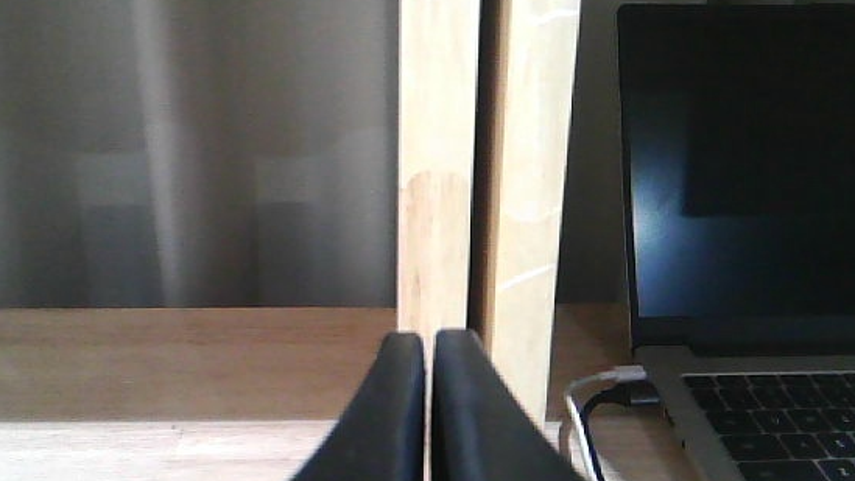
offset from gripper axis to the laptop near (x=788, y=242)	22.3 cm to the right, then 12.8 cm down
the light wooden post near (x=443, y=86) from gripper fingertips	10.2 cm
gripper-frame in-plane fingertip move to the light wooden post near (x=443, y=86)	0.6 cm to the right, then 2.2 cm up
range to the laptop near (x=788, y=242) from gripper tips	40.6 cm
